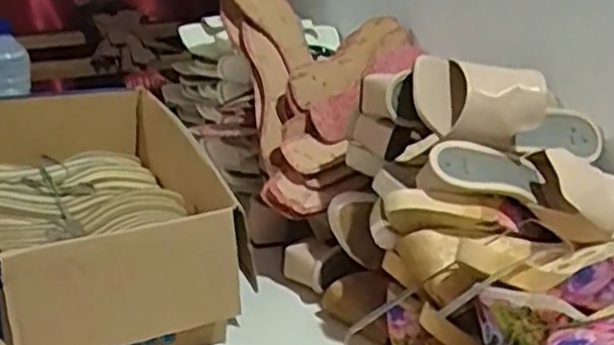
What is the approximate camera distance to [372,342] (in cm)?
83.9

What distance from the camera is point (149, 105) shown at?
95.9cm

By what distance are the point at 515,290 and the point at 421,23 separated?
1.682 ft

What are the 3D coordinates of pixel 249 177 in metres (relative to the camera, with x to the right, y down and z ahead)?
(-0.085, 0.008, 1.093)

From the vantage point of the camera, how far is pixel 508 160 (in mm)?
767

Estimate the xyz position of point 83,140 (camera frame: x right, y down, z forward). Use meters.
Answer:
(-0.304, -0.044, 1.001)

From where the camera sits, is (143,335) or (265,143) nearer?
(143,335)

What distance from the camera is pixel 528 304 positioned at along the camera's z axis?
0.642 m

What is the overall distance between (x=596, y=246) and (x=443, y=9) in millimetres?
439

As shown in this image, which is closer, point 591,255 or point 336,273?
point 591,255

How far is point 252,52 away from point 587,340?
55.5 cm

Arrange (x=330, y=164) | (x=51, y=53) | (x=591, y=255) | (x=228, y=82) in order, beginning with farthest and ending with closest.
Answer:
(x=51, y=53) > (x=228, y=82) > (x=330, y=164) > (x=591, y=255)

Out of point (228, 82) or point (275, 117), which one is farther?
point (228, 82)

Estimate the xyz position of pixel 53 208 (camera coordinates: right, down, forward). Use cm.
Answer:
(-30.7, 4.4, 88.5)

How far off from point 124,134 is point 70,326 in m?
0.340

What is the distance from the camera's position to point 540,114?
733 millimetres

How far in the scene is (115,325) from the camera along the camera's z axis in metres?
0.776

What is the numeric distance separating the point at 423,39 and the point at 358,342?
448mm

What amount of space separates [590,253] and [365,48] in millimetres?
402

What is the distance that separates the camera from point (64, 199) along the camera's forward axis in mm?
896

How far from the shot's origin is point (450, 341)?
74.5cm

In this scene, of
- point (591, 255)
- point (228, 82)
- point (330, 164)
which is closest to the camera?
point (591, 255)

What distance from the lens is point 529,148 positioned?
30.54 inches
